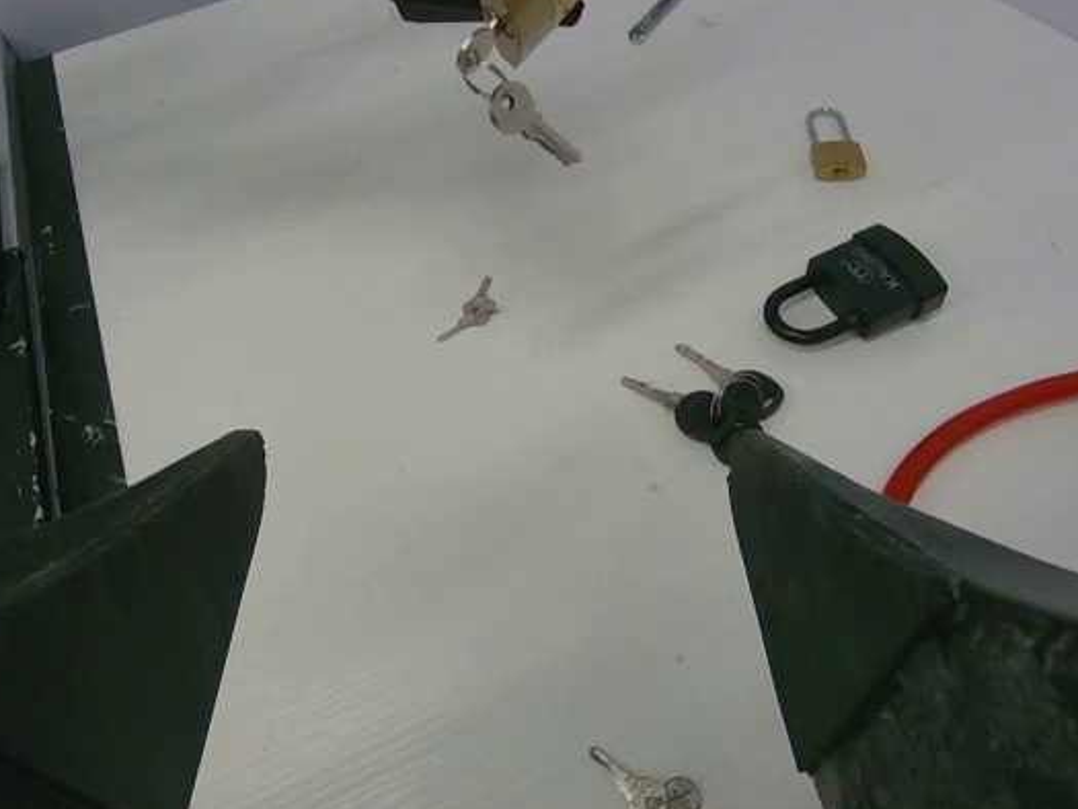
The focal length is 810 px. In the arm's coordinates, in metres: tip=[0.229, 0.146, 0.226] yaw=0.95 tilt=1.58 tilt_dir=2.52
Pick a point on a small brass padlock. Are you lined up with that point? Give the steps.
Small brass padlock: pixel (836, 157)
Going straight down, the gripper lands at: (552, 754)
Gap right in the image ≈ 0.194 m
Gap up in the image ≈ 0.335 m
Image right, in the arm's axes = (cos(yaw), sin(yaw)) = (cos(0.95), sin(0.95)) = (0.582, 0.813)
Image up, in the arm's axes = (-sin(yaw), cos(yaw)) = (-0.813, 0.582)
Move = gap right · image right + gap up · image up = 0.194 · (0.582, 0.813) + 0.335 · (-0.813, 0.582) = (-0.159, 0.353) m
New position = tip + move = (0.229, 0.146) + (-0.159, 0.353) = (0.070, 0.499) m
Length of the move = √((-0.159)² + 0.353²) = 0.387 m
Lined up (within 0.02 m)? 0.387 ≥ 0.02, so no
